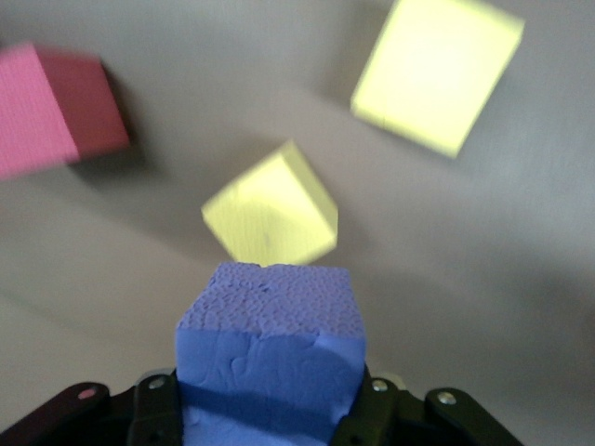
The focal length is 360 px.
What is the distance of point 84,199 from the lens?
0.283m

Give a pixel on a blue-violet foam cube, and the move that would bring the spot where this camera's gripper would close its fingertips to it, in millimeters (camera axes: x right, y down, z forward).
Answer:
(271, 348), offset (2, -27, -59)

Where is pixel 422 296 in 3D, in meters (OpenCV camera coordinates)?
(0.097, 0.056, 0.286)

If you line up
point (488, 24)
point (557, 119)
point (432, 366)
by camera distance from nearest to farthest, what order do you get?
point (488, 24) → point (557, 119) → point (432, 366)

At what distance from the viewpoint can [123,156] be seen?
269 mm

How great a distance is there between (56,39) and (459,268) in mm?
333

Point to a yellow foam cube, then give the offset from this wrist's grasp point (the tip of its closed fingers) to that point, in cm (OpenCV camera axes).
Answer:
(271, 207), offset (-0.6, -7.3, 4.1)

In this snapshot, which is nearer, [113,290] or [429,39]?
[429,39]

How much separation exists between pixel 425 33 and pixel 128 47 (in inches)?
7.57

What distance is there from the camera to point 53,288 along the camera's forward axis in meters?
0.314

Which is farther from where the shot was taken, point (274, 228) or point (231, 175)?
point (231, 175)

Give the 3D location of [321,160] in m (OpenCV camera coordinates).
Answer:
(0.015, -0.048, 0.257)

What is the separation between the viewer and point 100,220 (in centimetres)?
28.8

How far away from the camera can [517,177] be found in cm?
24.9

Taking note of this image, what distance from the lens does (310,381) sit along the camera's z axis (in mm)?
106

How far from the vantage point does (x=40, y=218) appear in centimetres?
29.2

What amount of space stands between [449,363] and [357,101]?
9.36 inches

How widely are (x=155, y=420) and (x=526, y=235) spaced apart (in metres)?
0.269

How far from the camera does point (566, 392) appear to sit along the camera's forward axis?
30.5 centimetres
